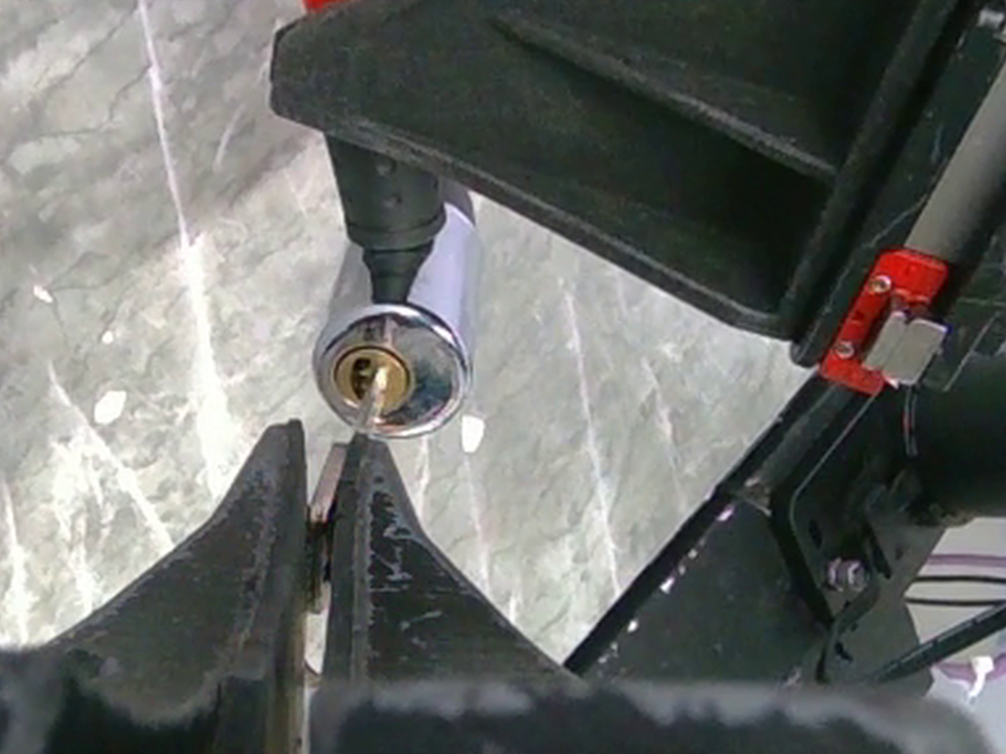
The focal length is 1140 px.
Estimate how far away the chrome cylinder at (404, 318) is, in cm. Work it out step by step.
Physical span ≈ 2.2 cm
Edges: (326, 315), (467, 322)
Apparent span = √((467 - 326)² + (322 - 315)²) = 141 px
Depth = focal length × physical span / apparent span = 1140 × 2.2 / 141 = 17.8 cm
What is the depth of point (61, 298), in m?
0.247
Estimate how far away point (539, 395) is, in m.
0.332
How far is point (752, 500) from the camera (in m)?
0.386
